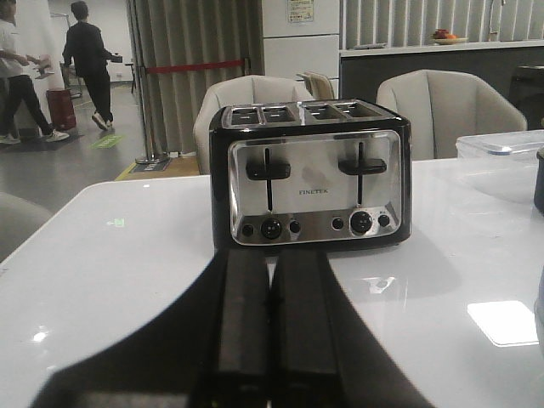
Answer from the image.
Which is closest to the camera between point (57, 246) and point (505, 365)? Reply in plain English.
Of point (57, 246) and point (505, 365), the lower depth value goes to point (505, 365).
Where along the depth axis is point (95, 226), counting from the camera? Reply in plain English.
The estimated depth of point (95, 226) from the camera is 0.696 m.
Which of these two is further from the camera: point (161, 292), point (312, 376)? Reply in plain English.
Seen from the camera, of point (161, 292) and point (312, 376) the further one is point (161, 292).
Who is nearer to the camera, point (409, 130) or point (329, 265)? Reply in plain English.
Out of point (409, 130) and point (329, 265), closest to the camera is point (329, 265).
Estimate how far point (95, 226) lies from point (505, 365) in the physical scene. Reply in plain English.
distance from point (505, 365) to point (95, 226) is roughly 0.604 m
